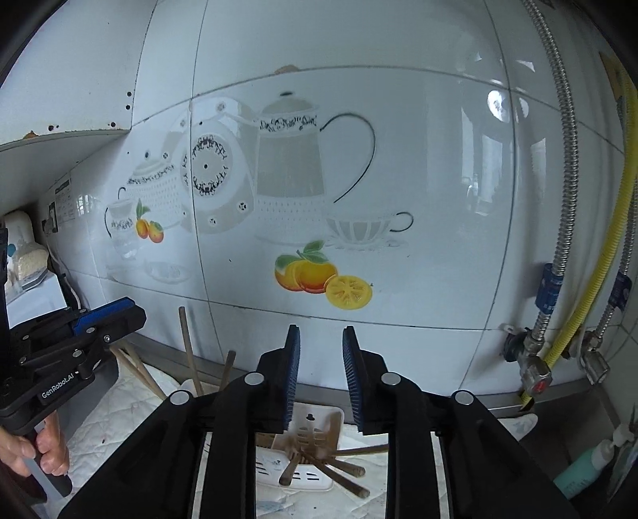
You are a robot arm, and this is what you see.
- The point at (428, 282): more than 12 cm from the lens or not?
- yes
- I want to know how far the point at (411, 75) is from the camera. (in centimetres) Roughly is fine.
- That's 15 cm.
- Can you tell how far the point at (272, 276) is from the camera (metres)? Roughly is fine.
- Somewhere near 0.26 m.
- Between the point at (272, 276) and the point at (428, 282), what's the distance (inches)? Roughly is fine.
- I get 6 in.
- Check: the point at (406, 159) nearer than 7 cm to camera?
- no
